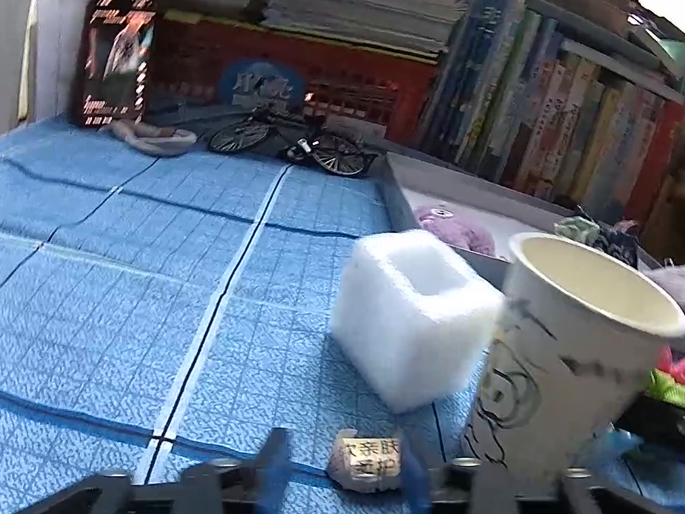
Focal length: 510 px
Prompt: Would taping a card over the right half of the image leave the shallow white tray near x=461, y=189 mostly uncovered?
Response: no

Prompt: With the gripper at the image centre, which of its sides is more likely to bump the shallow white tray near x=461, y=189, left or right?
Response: right

